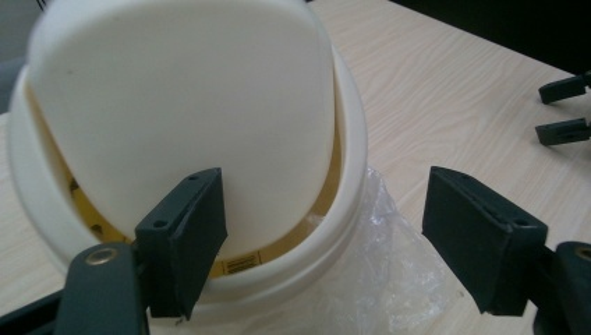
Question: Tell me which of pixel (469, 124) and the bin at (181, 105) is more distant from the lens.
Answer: Pixel (469, 124).

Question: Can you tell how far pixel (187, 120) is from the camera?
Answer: 11.6 cm.

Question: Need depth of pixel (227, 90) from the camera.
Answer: 11.9 cm.

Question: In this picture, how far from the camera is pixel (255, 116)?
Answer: 12.4 cm.

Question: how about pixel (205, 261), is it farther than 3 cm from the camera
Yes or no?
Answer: Yes.

